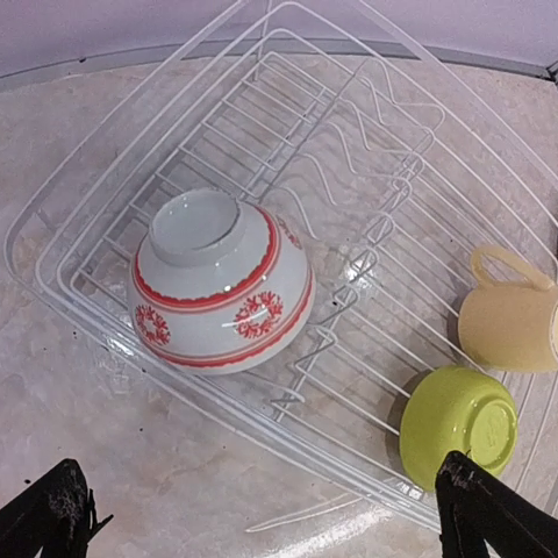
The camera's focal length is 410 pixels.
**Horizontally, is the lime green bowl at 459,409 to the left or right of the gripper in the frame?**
Right

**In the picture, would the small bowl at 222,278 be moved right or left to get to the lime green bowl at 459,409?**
Right

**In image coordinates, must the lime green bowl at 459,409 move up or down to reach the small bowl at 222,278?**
Up

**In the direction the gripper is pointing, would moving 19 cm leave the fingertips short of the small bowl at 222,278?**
No

